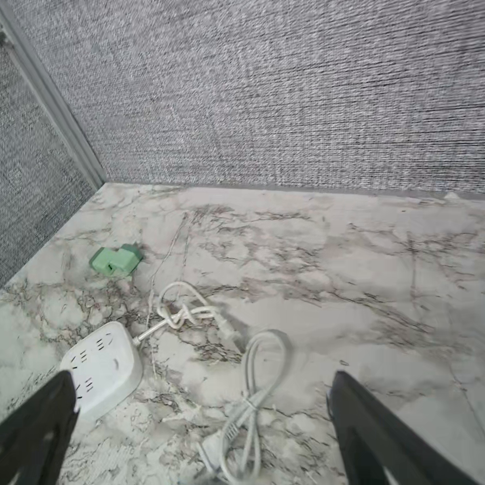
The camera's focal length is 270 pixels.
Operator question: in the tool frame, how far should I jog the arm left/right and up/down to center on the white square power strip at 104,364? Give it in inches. Left: 5.4in; down: 8.5in
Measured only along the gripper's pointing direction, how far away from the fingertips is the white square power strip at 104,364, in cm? 18.7cm
